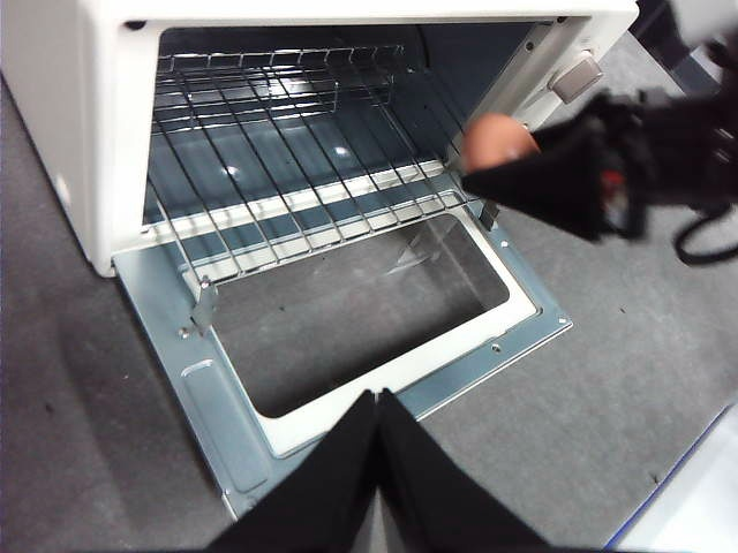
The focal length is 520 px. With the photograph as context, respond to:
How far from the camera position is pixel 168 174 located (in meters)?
0.379

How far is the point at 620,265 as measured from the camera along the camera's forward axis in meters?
0.564

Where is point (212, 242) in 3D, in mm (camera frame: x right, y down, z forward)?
(-105, -22, 333)

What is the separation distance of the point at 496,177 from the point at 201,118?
0.788ft

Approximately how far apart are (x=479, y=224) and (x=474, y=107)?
3.73 inches

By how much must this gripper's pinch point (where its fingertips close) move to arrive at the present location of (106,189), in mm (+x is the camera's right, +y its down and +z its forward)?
(-124, -70, 116)

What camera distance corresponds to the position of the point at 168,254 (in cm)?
31.4

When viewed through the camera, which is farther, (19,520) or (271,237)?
(271,237)

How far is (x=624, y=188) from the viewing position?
11.07 inches

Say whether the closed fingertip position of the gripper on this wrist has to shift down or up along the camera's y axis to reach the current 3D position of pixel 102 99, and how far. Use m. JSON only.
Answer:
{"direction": "up", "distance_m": 0.096}

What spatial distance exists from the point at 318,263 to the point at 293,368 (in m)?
0.089

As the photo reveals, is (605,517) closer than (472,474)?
No

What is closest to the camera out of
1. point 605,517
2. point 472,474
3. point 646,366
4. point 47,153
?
point 47,153

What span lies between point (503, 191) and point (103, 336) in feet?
0.834

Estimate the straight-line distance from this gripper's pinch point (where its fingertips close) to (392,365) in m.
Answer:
0.212

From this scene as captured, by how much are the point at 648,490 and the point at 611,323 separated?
0.155 m

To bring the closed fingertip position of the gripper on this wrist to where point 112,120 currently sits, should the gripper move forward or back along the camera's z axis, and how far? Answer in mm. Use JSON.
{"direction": "forward", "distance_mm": 83}

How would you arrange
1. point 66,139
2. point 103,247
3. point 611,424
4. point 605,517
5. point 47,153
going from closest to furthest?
point 66,139, point 103,247, point 47,153, point 605,517, point 611,424

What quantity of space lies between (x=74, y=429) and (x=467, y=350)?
0.790 feet

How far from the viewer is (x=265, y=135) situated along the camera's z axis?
0.433 metres

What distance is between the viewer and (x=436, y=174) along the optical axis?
0.447 metres

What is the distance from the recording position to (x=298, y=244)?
35.9 centimetres

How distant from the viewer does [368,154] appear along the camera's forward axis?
470 millimetres

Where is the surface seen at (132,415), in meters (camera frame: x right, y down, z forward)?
(-0.139, 0.078, 0.298)

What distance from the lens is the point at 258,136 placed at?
430 millimetres

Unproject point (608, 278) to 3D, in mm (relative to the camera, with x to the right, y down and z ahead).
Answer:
(238, 1, 544)
